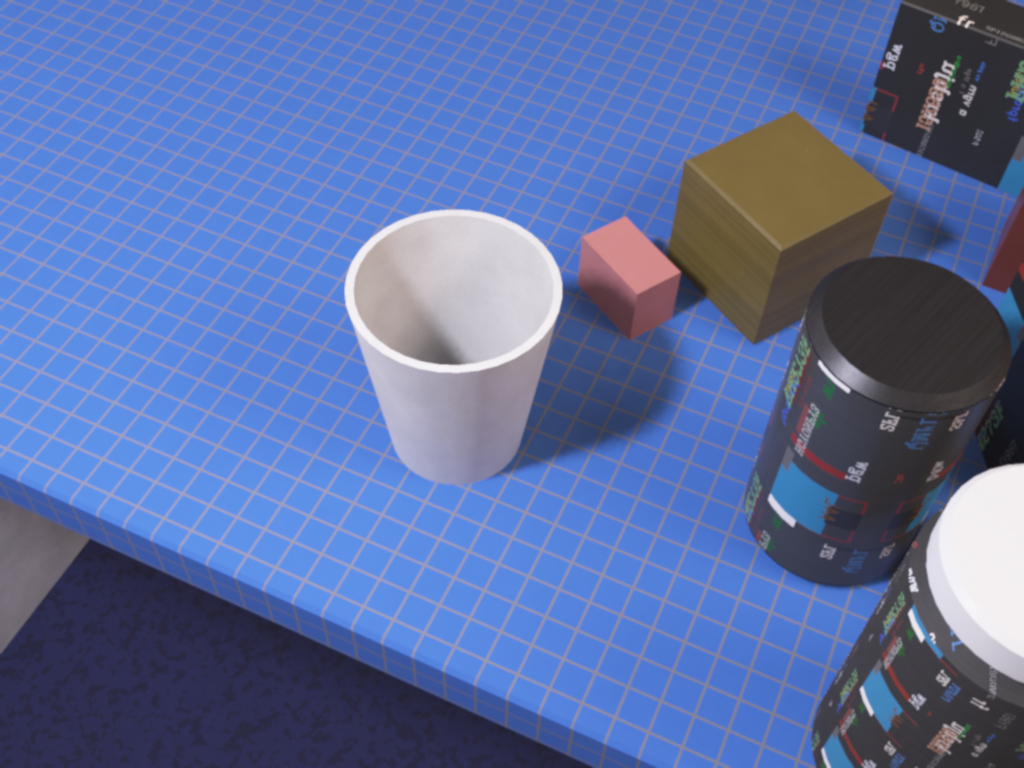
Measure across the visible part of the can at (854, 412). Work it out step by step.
Physical size ≈ 6.5 cm
Opposite edges: (784, 372), (952, 468)
Size in pixels = sqrt((952 - 784)^2 + (468 - 372)^2) = 193 px
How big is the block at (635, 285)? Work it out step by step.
Physical size ≈ 5.3 cm
Opposite edges: (588, 234), (667, 320)
Size in pixels = sqrt((667 - 588)^2 + (320 - 234)^2) = 117 px
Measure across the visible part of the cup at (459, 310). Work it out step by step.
Physical size ≈ 10.6 cm
Opposite edges: (427, 212), (510, 460)
Size in pixels = sqrt((510 - 427)^2 + (460 - 212)^2) = 262 px
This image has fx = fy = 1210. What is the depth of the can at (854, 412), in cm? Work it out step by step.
Depth = focal length * physical size / size in pixels = 1210 * 6.5 / 193 = 40.8 cm
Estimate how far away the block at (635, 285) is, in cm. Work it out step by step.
Depth = focal length * physical size / size in pixels = 1210 * 5.3 / 117 = 54.8 cm
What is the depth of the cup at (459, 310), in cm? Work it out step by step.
Depth = focal length * physical size / size in pixels = 1210 * 10.6 / 262 = 49.0 cm
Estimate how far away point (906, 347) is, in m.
0.38
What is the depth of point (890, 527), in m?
0.43
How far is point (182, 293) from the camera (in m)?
0.55
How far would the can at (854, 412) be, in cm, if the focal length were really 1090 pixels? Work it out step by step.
Depth = focal length * physical size / size in pixels = 1090 * 6.5 / 193 = 36.7 cm
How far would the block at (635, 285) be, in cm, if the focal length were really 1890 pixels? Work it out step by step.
Depth = focal length * physical size / size in pixels = 1890 * 5.3 / 117 = 85.6 cm
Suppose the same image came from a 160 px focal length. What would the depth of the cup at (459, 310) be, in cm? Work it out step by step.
Depth = focal length * physical size / size in pixels = 160 * 10.6 / 262 = 6.5 cm
